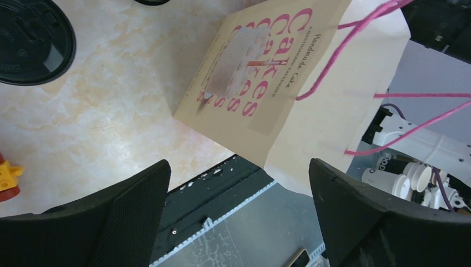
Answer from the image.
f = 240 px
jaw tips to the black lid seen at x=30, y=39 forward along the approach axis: 0.120 m.
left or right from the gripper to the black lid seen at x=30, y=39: Left.
